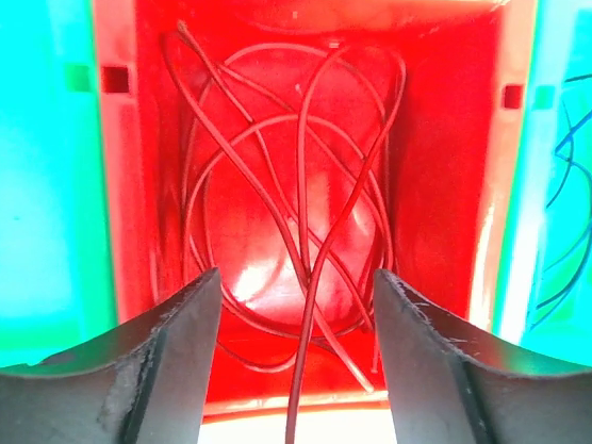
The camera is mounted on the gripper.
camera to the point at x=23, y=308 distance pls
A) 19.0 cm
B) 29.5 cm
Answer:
A)
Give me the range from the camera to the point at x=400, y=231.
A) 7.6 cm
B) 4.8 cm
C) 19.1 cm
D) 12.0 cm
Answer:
C)
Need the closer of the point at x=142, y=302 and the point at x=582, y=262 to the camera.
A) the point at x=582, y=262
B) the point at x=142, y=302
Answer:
B)
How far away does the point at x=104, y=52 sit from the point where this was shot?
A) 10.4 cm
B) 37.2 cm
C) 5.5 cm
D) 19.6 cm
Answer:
A)
